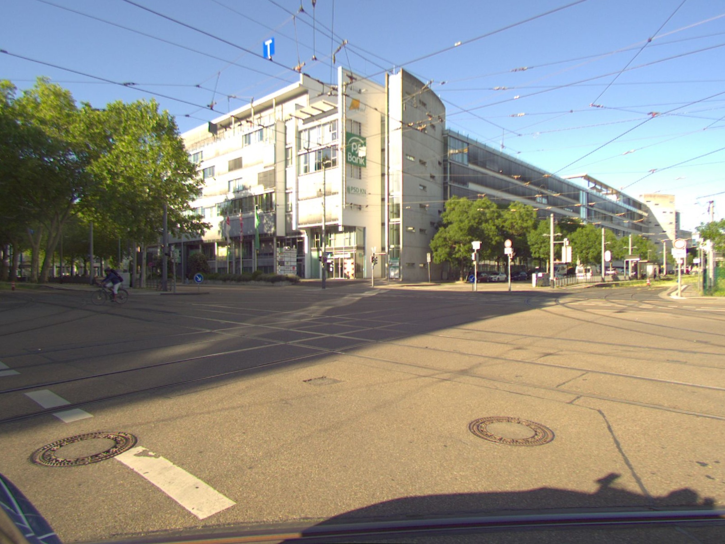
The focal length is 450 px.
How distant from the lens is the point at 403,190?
54.4 m

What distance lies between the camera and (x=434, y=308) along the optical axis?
58.2 ft

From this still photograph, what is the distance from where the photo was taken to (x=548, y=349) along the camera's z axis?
321 inches

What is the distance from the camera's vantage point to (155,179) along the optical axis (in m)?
39.5

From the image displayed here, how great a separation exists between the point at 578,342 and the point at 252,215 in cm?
6306

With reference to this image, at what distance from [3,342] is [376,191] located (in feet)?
169

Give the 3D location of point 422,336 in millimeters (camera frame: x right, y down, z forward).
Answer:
(1327, 1380, 9989)

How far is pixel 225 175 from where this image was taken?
73283mm

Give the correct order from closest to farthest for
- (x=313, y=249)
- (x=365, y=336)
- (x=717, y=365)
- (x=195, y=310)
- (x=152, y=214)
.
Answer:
(x=717, y=365) < (x=365, y=336) < (x=195, y=310) < (x=152, y=214) < (x=313, y=249)

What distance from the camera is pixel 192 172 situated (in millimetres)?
37955

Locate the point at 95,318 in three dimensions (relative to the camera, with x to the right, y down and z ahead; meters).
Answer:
(-8.34, 1.41, 14.27)

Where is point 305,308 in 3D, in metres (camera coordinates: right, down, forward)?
(-2.29, 1.42, 18.10)

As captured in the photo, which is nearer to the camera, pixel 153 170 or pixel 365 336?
pixel 365 336

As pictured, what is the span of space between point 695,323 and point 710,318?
1.77 m

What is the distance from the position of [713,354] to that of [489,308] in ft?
32.5

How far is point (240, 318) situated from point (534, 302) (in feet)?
44.5

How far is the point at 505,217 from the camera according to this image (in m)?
63.9

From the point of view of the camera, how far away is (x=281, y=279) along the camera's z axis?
50051 millimetres

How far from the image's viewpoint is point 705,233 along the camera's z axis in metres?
29.2

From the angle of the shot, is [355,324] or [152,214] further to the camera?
[152,214]

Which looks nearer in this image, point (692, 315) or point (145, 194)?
point (692, 315)

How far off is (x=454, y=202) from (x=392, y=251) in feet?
32.5

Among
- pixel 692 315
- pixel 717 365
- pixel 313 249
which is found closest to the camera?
pixel 717 365
